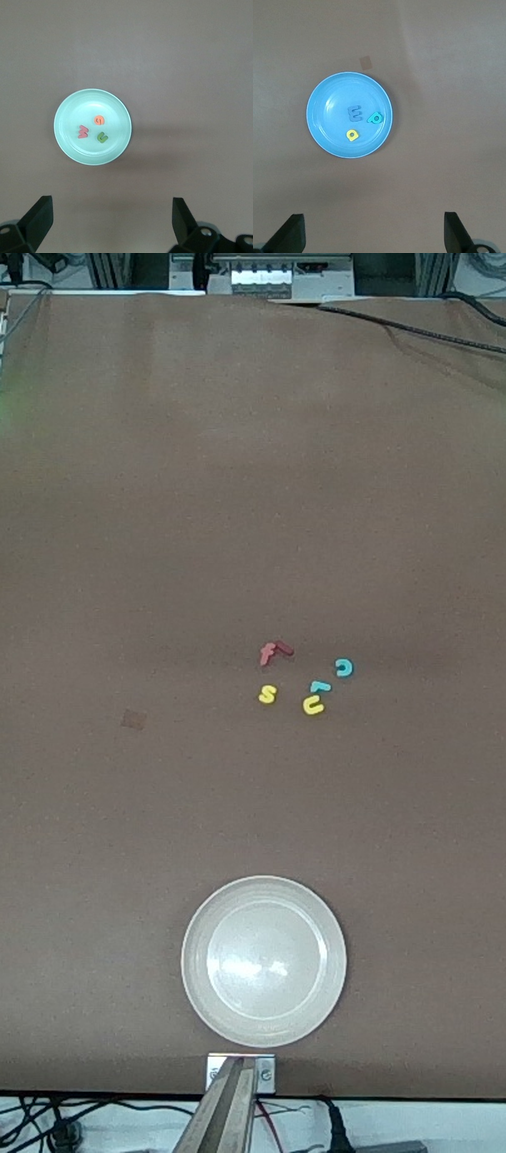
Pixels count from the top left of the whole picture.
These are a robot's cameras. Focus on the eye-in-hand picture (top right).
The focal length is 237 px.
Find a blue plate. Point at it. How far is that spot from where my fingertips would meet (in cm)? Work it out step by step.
Where the fingertips would meet: at (375, 217), depth ≈ 16.4 cm
Blue plate: at (328, 109), depth ≈ 55.8 cm
Ahead = object depth − fingertip depth = 55.8 − 16.4 = 39.4 cm
Right of the fingertips ≈ -13.6 cm
Down from the fingertips ≈ -10.8 cm
Total distance = √(ahead² + right² + down²) = √(39.4² + (-13.6)² + (-10.8)²) = 43.1 cm
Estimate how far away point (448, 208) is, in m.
0.588
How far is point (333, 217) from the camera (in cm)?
59.4
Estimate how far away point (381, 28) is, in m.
0.540
